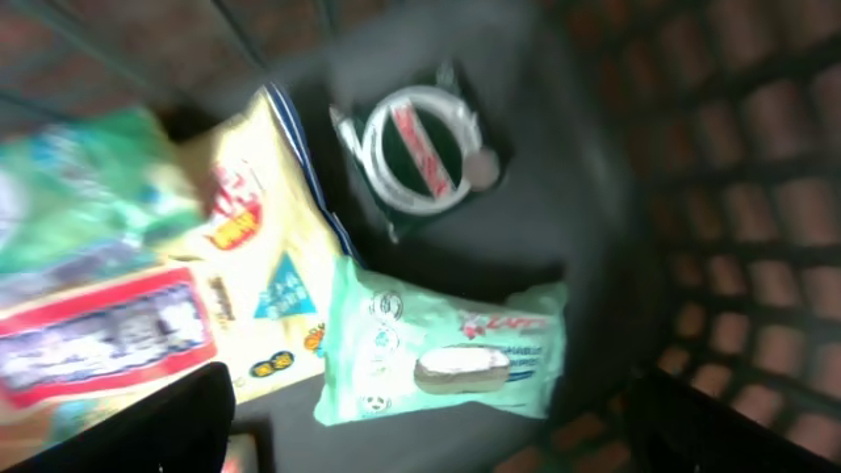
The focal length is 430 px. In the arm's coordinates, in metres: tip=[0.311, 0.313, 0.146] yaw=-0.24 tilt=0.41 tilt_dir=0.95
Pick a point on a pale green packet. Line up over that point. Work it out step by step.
Pale green packet: at (447, 355)
Where the gripper would land: (388, 299)
Offset right in the picture ≈ 0.027 m
Offset up in the picture ≈ -0.027 m
Picture right, in the arm's axes = (cos(yaw), sin(yaw)) = (cos(-0.24), sin(-0.24)) = (0.971, -0.238)
Picture up, in the arm's axes = (-sin(yaw), cos(yaw)) = (0.238, 0.971)
Move = offset right × picture right + offset up × picture up = 0.027 × (0.971, -0.238) + (-0.027) × (0.238, 0.971) = (0.020, -0.033) m
New position = tip + move = (0.311, 0.313) + (0.020, -0.033) = (0.331, 0.280) m
Length of the move = √(0.020² + (-0.033)²) = 0.039 m
Lined up before moving (within 0.02 m)? 0.039 ≥ 0.02, so no
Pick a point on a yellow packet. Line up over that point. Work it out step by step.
Yellow packet: at (270, 263)
Where the gripper would land: (388, 299)
Offset right in the picture ≈ -0.050 m
Offset up in the picture ≈ 0.015 m
Picture right, in the arm's axes = (cos(yaw), sin(yaw)) = (cos(-0.24), sin(-0.24)) = (0.971, -0.238)
Picture up, in the arm's axes = (-sin(yaw), cos(yaw)) = (0.238, 0.971)
Move = offset right × picture right + offset up × picture up = -0.050 × (0.971, -0.238) + 0.015 × (0.238, 0.971) = (-0.045, 0.026) m
New position = tip + move = (0.311, 0.313) + (-0.045, 0.026) = (0.266, 0.339) m
Length of the move = √((-0.045)² + 0.026²) = 0.052 m
Lined up before moving (within 0.02 m)? 0.052 ≥ 0.02, so no
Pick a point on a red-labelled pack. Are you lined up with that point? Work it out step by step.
Red-labelled pack: at (91, 334)
Where the gripper would land: (388, 299)
Offset right in the picture ≈ -0.115 m
Offset up in the picture ≈ -0.011 m
Picture right, in the arm's axes = (cos(yaw), sin(yaw)) = (cos(-0.24), sin(-0.24)) = (0.971, -0.238)
Picture up, in the arm's axes = (-sin(yaw), cos(yaw)) = (0.238, 0.971)
Move = offset right × picture right + offset up × picture up = -0.115 × (0.971, -0.238) + (-0.011) × (0.238, 0.971) = (-0.114, 0.017) m
New position = tip + move = (0.311, 0.313) + (-0.114, 0.017) = (0.197, 0.330) m
Length of the move = √((-0.114)² + 0.017²) = 0.115 m
Lined up (within 0.02 m)? 0.115 ≥ 0.02, so no
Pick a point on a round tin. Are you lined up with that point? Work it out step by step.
Round tin: at (414, 145)
Where the gripper would land: (388, 299)
Offset right in the picture ≈ 0.013 m
Offset up in the picture ≈ 0.068 m
Picture right, in the arm's axes = (cos(yaw), sin(yaw)) = (cos(-0.24), sin(-0.24)) = (0.971, -0.238)
Picture up, in the arm's axes = (-sin(yaw), cos(yaw)) = (0.238, 0.971)
Move = offset right × picture right + offset up × picture up = 0.013 × (0.971, -0.238) + 0.068 × (0.238, 0.971) = (0.029, 0.063) m
New position = tip + move = (0.311, 0.313) + (0.029, 0.063) = (0.340, 0.376) m
Length of the move = √(0.029² + 0.063²) = 0.069 m
Lined up (within 0.02 m)? 0.069 ≥ 0.02, so no
